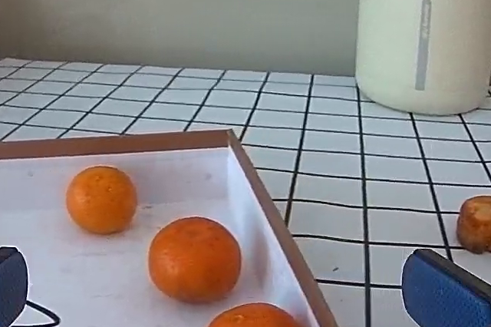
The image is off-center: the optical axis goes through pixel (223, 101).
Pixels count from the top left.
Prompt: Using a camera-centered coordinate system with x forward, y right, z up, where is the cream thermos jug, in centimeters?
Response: (45.2, 17.7, 8.9)

